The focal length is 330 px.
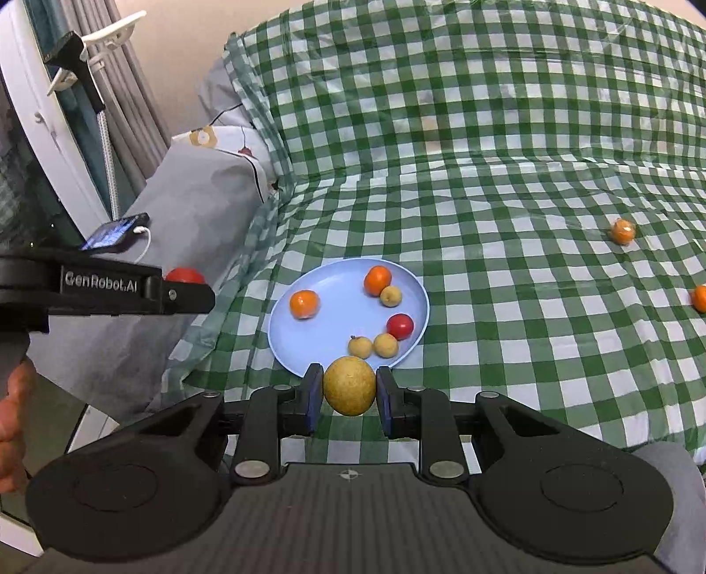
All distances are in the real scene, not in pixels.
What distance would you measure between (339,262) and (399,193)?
0.22 m

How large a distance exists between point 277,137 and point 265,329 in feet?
1.45

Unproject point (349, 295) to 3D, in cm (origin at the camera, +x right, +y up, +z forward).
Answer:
(-0.1, 0.1, 43.9)

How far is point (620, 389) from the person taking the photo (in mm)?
247

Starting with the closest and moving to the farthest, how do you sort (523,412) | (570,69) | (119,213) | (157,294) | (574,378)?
(523,412) < (157,294) < (574,378) < (570,69) < (119,213)

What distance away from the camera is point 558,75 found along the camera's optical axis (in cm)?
47.4

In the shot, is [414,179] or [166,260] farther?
[414,179]

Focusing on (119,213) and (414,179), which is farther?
(119,213)

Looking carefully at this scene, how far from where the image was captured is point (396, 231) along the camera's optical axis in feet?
1.72

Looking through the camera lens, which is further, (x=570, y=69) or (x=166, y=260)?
(x=570, y=69)

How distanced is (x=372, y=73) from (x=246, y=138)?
0.30m

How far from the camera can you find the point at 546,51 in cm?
45.3

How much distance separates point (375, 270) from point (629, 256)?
15.31 inches

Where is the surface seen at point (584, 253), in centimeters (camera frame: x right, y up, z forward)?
(34.3, 6.2, 39.4)

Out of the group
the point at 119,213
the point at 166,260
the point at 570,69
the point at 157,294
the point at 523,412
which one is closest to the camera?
the point at 523,412

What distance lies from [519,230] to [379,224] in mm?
229

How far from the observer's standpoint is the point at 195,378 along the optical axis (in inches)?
15.17

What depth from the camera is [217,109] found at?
641 mm

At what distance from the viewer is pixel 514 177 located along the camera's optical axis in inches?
21.50

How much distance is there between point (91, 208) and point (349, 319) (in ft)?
3.44

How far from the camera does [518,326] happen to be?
344mm

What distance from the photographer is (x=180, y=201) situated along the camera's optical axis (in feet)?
1.55

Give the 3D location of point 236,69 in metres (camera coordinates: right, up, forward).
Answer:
(-0.256, 0.509, 0.588)
